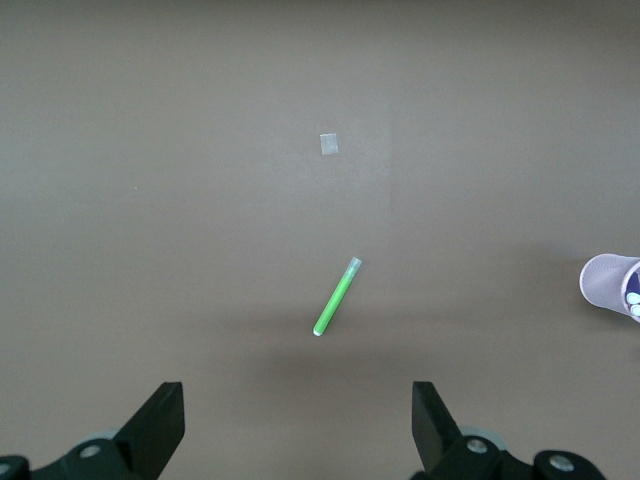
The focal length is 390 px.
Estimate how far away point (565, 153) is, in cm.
56.3
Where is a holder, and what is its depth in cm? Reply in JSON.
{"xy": [612, 282], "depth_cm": 49.8}
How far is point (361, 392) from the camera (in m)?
0.59
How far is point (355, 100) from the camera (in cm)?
56.8
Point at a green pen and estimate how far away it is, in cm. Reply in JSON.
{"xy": [338, 297], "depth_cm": 57.9}
